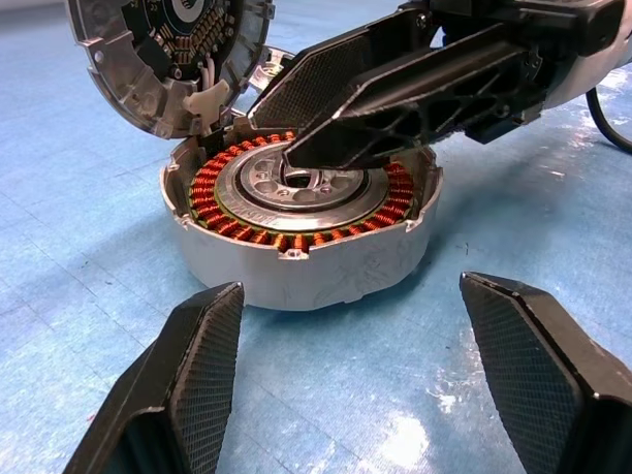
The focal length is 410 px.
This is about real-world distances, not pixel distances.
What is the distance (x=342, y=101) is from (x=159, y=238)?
94 mm

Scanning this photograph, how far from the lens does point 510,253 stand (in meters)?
0.156

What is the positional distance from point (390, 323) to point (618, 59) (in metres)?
0.122

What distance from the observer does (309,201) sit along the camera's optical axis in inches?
5.00

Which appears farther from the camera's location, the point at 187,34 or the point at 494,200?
the point at 494,200

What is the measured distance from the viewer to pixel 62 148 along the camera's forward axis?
0.215 m

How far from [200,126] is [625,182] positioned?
0.659 feet

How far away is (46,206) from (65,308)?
0.216ft

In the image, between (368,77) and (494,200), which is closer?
(368,77)

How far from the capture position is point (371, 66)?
14.2 centimetres

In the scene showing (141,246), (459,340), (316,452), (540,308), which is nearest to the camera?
(540,308)

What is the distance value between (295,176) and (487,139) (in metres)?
0.069

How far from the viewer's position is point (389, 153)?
121mm

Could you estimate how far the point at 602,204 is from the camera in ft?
0.603

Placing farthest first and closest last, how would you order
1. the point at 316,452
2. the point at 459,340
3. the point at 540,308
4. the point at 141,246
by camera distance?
the point at 141,246 > the point at 459,340 > the point at 316,452 > the point at 540,308

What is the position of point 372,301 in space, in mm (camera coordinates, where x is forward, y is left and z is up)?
(137, -19, -21)

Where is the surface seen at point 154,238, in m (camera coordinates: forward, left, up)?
(0.161, 0.064, 0.000)

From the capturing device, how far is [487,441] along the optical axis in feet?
0.338

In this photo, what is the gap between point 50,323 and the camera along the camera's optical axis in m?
0.128

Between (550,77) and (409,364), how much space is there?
102mm

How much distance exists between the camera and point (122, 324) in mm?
129

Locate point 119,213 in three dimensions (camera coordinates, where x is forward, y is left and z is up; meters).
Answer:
(0.171, 0.083, 0.010)

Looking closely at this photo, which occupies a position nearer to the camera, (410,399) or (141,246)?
(410,399)
